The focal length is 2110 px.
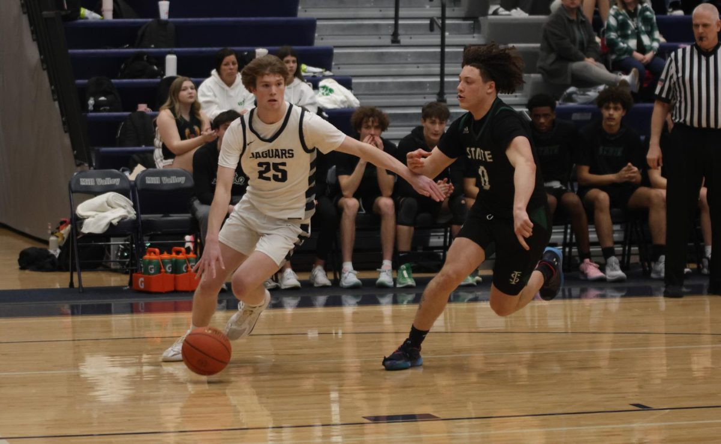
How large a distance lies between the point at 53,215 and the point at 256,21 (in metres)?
3.11

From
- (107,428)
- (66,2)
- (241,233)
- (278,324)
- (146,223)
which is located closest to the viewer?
(107,428)

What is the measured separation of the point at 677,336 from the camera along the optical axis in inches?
526

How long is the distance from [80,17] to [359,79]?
3.21m

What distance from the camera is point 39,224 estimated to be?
77.4ft

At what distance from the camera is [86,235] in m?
17.9

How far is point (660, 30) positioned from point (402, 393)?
14.8 metres

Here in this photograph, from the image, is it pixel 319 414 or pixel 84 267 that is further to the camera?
pixel 84 267

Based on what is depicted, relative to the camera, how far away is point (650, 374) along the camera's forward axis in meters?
11.2

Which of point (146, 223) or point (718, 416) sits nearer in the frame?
point (718, 416)

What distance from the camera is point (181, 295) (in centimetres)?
1709

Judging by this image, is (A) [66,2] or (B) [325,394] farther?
(A) [66,2]

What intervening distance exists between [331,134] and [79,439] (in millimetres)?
3047

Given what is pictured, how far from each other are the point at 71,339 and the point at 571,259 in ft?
23.4

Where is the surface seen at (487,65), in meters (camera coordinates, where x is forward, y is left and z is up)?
(11.26, -0.68, 0.83)

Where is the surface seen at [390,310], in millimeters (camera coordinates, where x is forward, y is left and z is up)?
(15523, -219, -654)

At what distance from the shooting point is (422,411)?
9.70 m

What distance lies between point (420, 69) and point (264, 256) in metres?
13.2

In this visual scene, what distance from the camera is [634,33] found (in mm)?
22484

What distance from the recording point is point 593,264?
18.5 metres

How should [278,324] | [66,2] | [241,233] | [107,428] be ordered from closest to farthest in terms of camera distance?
[107,428], [241,233], [278,324], [66,2]

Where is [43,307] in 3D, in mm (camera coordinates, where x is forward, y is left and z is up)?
(15937, 2394, -649)

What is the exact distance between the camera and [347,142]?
1142 centimetres
